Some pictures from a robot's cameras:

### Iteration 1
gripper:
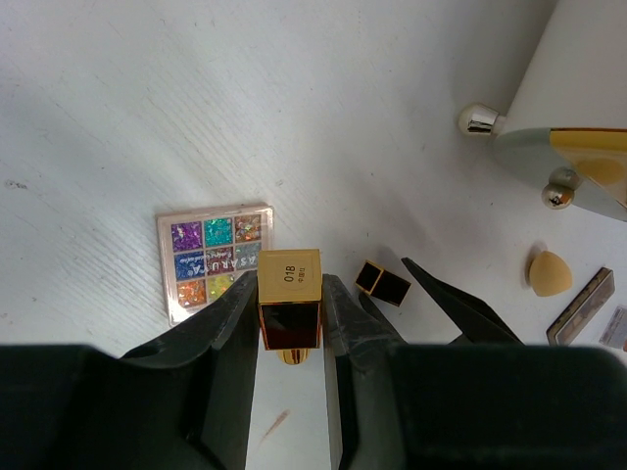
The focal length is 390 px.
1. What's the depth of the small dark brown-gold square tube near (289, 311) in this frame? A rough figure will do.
About 13 cm
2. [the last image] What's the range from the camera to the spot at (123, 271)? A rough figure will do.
About 22 cm
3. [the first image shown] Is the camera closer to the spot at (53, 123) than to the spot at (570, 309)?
Yes

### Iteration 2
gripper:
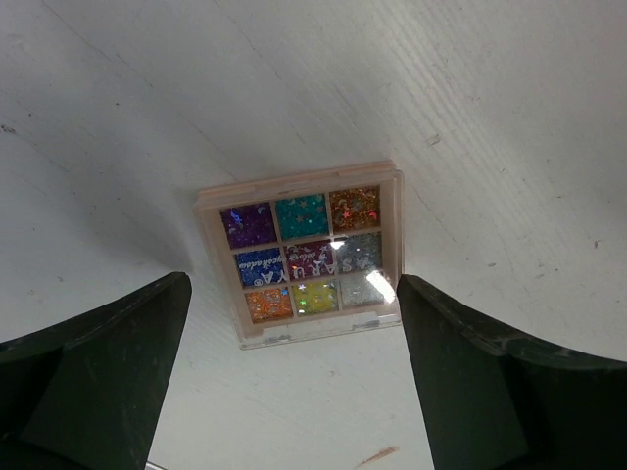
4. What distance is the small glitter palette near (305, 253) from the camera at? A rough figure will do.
About 15 cm
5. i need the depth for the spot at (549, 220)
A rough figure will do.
About 15 cm
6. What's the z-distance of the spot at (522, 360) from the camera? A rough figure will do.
About 7 cm

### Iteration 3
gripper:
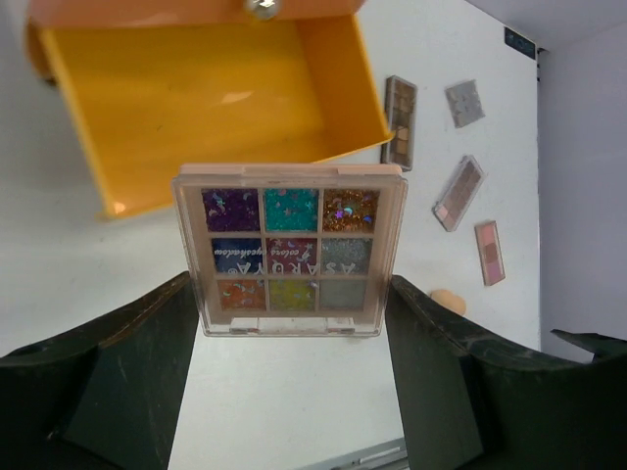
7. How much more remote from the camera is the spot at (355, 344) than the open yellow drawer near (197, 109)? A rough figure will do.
About 20 cm
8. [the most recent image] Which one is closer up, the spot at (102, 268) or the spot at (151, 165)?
The spot at (151, 165)
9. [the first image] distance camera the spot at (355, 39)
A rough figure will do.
About 25 cm

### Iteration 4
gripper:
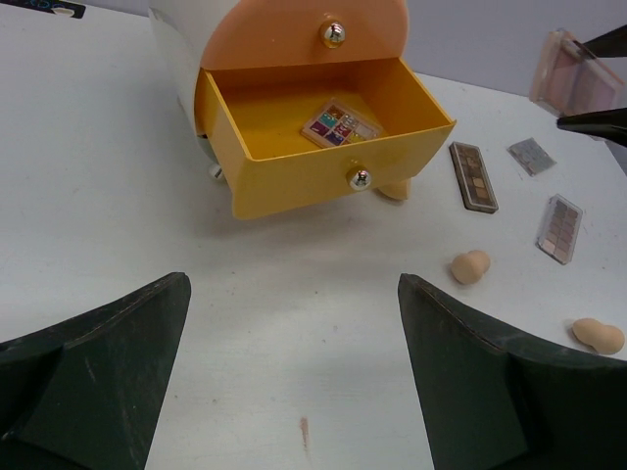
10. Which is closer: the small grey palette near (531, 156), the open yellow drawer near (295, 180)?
The open yellow drawer
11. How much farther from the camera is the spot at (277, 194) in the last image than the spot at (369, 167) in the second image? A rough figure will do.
20 cm
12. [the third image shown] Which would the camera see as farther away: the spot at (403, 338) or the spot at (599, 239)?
The spot at (599, 239)
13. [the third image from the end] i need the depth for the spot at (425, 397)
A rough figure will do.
About 12 cm
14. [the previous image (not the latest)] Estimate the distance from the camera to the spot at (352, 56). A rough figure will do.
About 31 cm
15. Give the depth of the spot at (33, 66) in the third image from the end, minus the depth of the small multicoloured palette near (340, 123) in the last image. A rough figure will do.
-31 cm
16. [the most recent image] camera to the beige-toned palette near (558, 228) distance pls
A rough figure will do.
About 60 cm
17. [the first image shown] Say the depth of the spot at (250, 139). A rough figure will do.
About 24 cm
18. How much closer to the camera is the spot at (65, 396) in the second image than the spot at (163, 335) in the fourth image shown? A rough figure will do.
5 cm
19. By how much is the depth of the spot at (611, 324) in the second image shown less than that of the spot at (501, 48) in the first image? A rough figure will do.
13 cm
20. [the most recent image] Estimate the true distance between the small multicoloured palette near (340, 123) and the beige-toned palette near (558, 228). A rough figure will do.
About 42 cm
